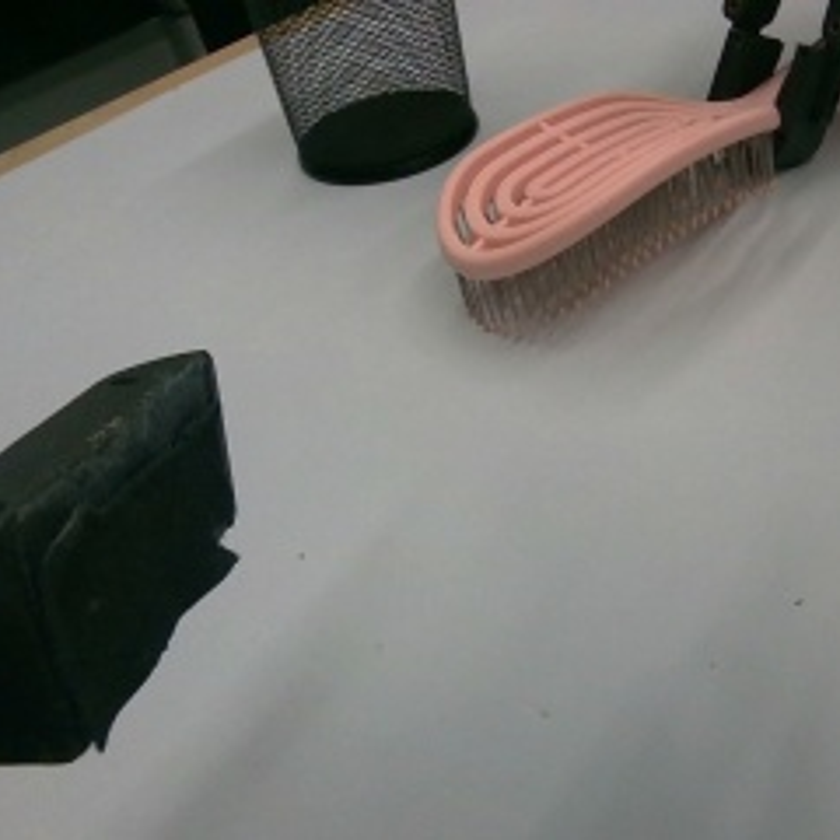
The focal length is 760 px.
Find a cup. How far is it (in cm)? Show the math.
Pixel: (369, 68)
Edge pixels: (281, 97), (463, 64)
Span in the image = sqrt((463 - 281)^2 + (97 - 64)^2) = 185 px
Actual span ≈ 7.7 cm
Distance from the camera = focal length * actual span / span in the image = 760 * 7.7 / 185 = 31.6 cm
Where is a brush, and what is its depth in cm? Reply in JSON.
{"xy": [624, 166], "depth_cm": 22.8}
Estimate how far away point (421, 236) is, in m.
0.286
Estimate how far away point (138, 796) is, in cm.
14.6
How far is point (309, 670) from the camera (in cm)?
16.1
